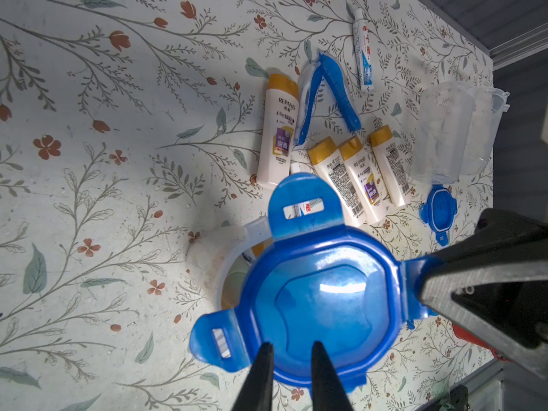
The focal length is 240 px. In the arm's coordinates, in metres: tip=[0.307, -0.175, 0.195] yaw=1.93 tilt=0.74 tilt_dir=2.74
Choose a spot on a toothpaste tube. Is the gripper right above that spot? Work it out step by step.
Toothpaste tube: at (364, 48)
Spot straight below the gripper: (264, 333)
Offset right in the image ≈ 0.221 m
Offset up in the image ≈ 0.287 m
Image right, in the arm's axes = (cos(yaw), sin(yaw)) = (cos(1.93), sin(1.93)) = (-0.352, 0.936)
Image up, in the arm's axes = (-sin(yaw), cos(yaw)) = (-0.936, -0.352)
Move = offset right × image right + offset up × image up = 0.221 × (-0.352, 0.936) + 0.287 × (-0.936, -0.352) = (-0.346, 0.106) m
New position = tip + move = (0.307, -0.175) + (-0.346, 0.106) = (-0.039, -0.069) m
Distance to move = √((-0.346)² + 0.106²) = 0.362 m
Lined up (within 0.02 m)? 0.362 ≥ 0.02, so no
